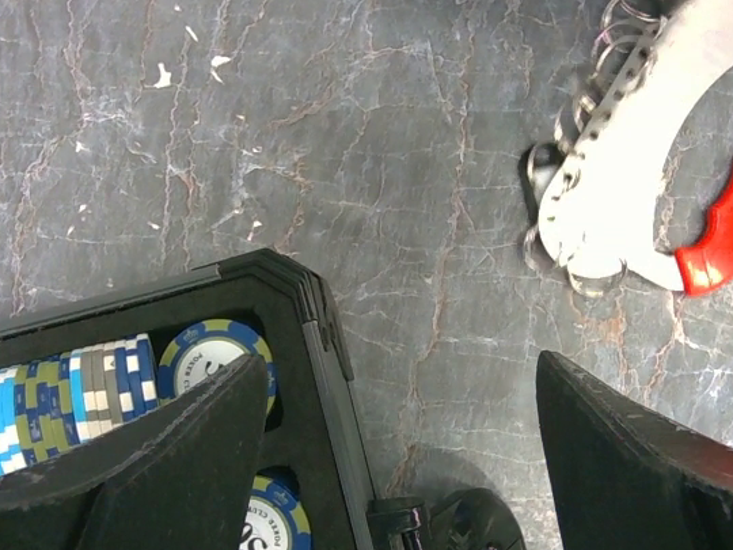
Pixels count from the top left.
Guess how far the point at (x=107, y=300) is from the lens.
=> Maybe 0.194 meters.
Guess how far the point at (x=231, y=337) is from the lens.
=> Maybe 0.193 meters.
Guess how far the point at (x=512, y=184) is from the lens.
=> Maybe 0.239 meters.
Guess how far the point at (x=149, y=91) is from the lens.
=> Maybe 0.258 meters.
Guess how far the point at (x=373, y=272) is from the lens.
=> Maybe 0.242 meters.
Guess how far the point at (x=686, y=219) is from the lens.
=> Maybe 0.231 meters.
